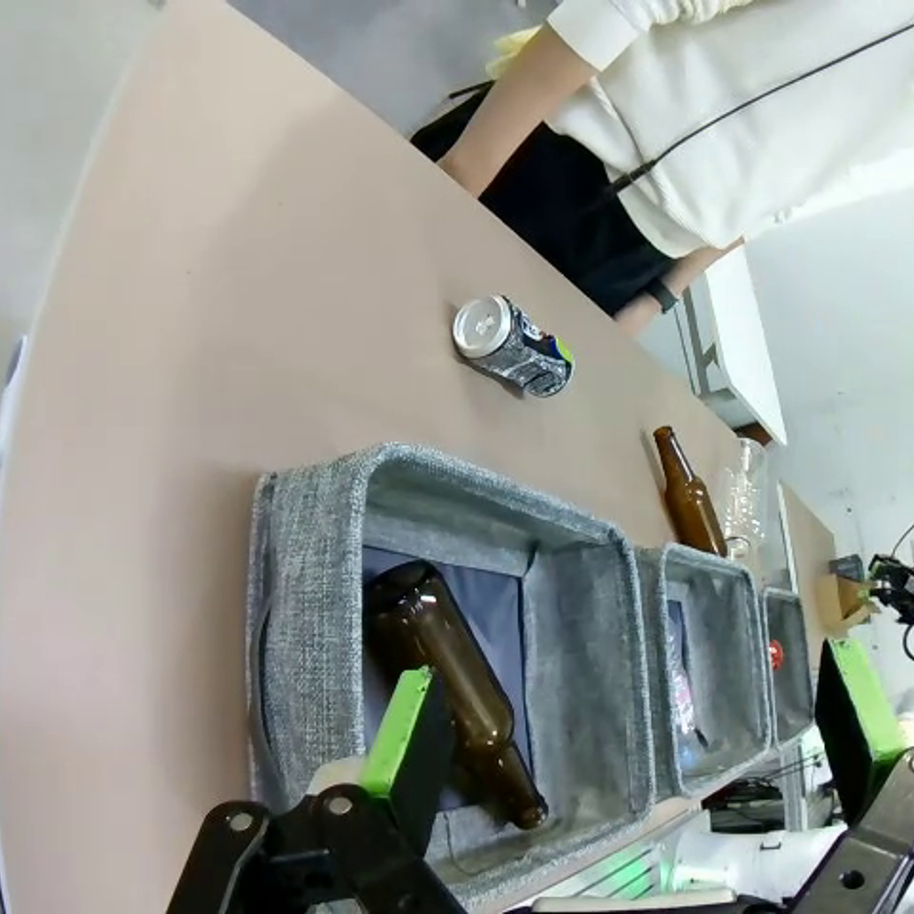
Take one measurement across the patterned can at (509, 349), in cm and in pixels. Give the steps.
True size ≈ 5.1 cm
Endpoints: (490, 373), (532, 323)
Apparent size = √((532 - 490)² + (373 - 323)²) = 65 px
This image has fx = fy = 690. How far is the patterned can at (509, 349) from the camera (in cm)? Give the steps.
Distance = focal length · true size / apparent size = 690 · 5.1 / 65 = 54.1 cm
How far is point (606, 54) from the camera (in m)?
0.61
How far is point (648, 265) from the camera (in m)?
0.87
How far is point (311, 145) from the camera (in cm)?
41.3
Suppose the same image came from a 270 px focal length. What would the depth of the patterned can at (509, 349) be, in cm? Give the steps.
Distance = focal length · true size / apparent size = 270 · 5.1 / 65 = 21.2 cm
